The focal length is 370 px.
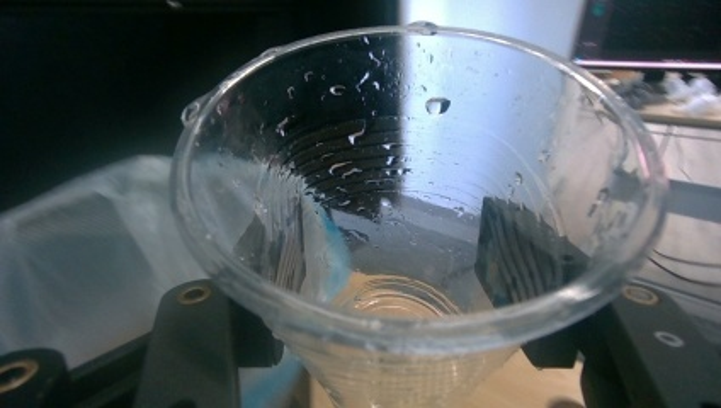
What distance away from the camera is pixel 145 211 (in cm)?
32.3

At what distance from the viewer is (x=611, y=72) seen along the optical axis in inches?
53.12

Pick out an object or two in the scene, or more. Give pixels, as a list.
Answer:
- cup (417, 221)

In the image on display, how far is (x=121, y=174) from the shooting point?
31.9 centimetres

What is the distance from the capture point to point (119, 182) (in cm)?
31.7

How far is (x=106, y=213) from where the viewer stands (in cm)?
31.0
